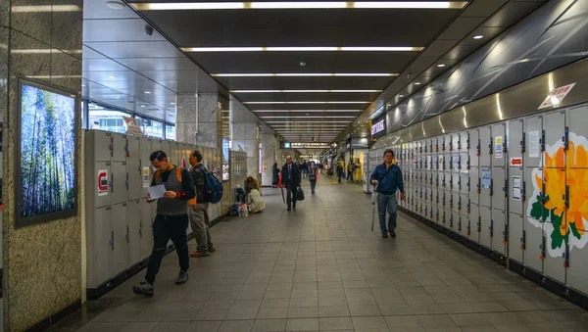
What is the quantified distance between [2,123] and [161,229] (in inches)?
83.8

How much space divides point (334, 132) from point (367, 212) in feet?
50.3

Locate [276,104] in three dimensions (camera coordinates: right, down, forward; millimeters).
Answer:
(-666, -2397, 14125)

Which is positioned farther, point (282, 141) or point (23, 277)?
point (282, 141)

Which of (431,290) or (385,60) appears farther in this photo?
(385,60)

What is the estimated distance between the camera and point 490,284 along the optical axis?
4.86 m

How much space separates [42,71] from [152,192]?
1.68 m

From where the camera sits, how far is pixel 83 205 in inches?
175

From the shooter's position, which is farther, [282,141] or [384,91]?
[282,141]

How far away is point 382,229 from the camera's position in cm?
795

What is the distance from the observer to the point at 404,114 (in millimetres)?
12438

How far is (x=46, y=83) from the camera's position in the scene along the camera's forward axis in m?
3.73

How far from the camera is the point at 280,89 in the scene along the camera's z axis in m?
11.3

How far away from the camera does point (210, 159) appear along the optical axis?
9.76 metres

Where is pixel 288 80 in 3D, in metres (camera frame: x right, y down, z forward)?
(-0.15, -2.38, 10.15)

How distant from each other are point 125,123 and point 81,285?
287 centimetres

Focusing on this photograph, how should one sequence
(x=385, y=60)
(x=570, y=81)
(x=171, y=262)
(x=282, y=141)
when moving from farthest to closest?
1. (x=282, y=141)
2. (x=385, y=60)
3. (x=171, y=262)
4. (x=570, y=81)

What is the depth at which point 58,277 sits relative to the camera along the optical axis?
3854 mm

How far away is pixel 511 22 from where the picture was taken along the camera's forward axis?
5.96 metres

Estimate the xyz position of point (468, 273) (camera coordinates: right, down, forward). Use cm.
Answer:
(257, 158, 534)

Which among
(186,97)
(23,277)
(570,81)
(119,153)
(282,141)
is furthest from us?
(282,141)

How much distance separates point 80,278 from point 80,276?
2 cm

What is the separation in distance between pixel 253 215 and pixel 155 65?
5.51 m
